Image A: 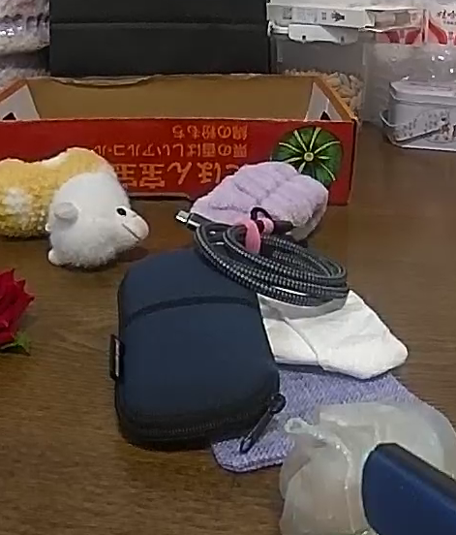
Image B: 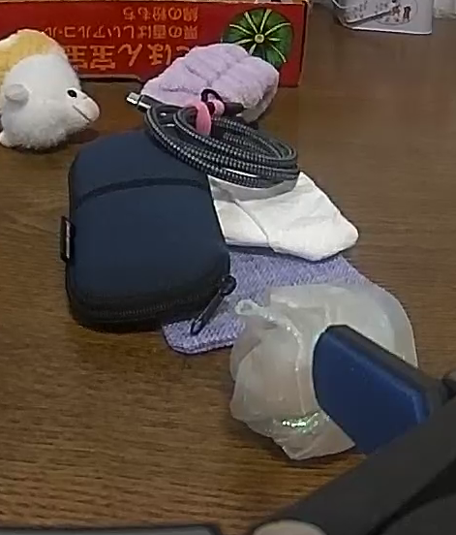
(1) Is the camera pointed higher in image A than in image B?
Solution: yes
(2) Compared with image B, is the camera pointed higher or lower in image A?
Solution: higher
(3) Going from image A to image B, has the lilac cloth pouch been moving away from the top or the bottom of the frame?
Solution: the bottom
